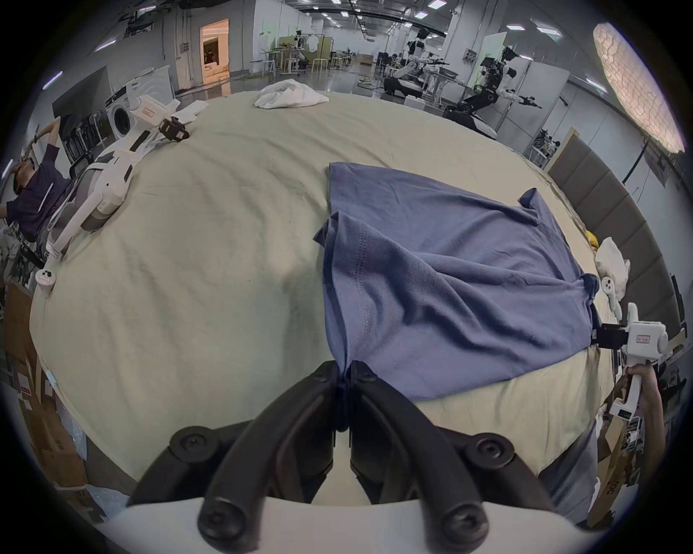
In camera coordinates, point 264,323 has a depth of 16.6 cm.
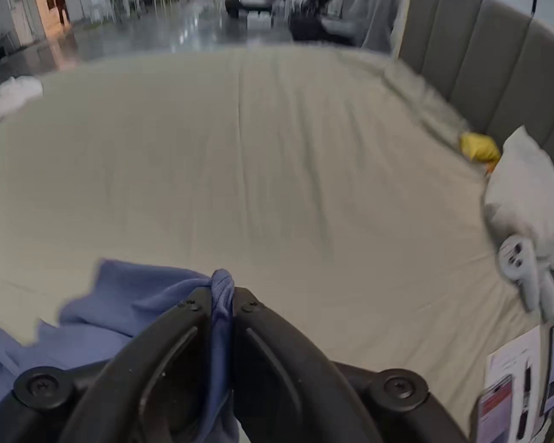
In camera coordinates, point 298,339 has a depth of 7.9 cm.
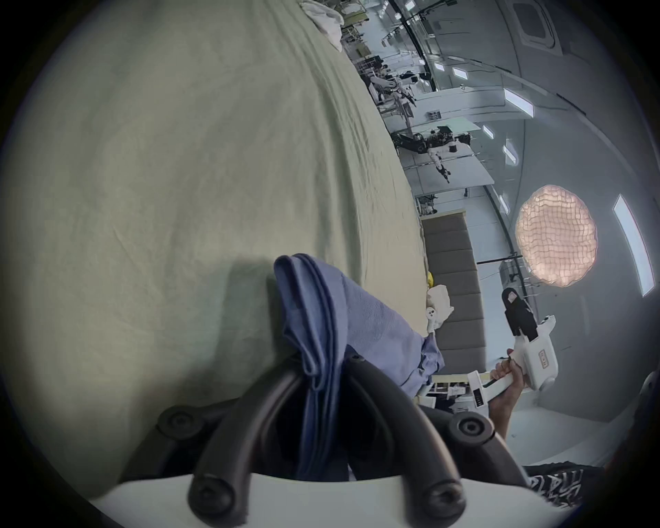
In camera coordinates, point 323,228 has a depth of 17.9 cm.
